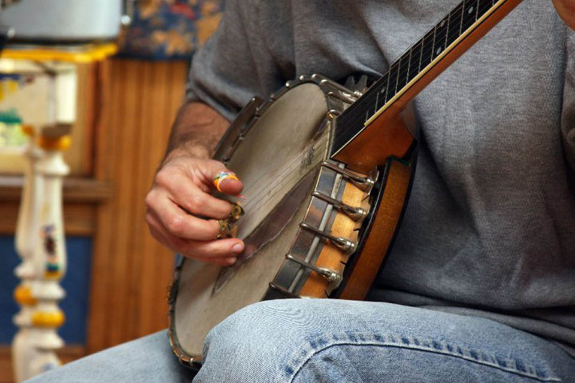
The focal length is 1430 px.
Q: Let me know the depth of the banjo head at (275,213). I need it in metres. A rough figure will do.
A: 1.24m
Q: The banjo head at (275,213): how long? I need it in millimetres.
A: 275mm
